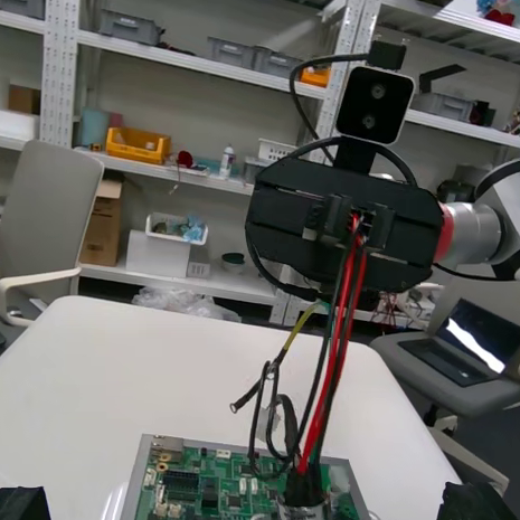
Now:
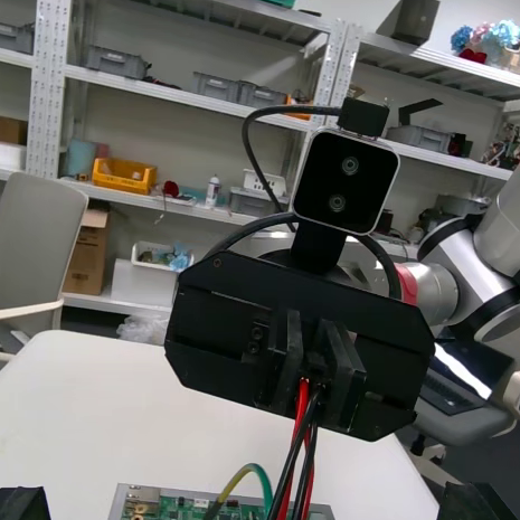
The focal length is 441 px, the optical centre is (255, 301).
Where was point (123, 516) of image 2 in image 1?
[148, 463]
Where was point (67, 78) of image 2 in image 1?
[80, 45]
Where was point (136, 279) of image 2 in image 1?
[151, 250]
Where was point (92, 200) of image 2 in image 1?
[106, 170]
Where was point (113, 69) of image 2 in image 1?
[126, 35]
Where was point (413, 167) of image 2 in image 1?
[433, 136]
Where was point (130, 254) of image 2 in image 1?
[144, 225]
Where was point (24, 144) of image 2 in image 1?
[37, 114]
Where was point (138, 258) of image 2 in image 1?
[152, 230]
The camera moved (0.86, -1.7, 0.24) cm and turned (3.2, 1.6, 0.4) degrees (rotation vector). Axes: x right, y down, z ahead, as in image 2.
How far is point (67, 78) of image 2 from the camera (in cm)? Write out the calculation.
In image 1: (80, 45)
Lens distortion: small
Corrected for the turn = (80, 45) rotated by (-3.2, -1.6, -0.4) degrees = (69, 75)
Disparity in y = 75 - 78 = -3 px, too small to triangulate
Depth: about 215.8 cm
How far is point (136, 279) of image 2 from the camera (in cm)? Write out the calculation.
In image 1: (151, 250)
Lens distortion: small
Corrected for the turn = (151, 250) rotated by (-3.2, -1.6, -0.4) degrees = (138, 275)
Disparity in y = 275 - 279 = -4 px, too small to triangulate
Depth: about 252.0 cm
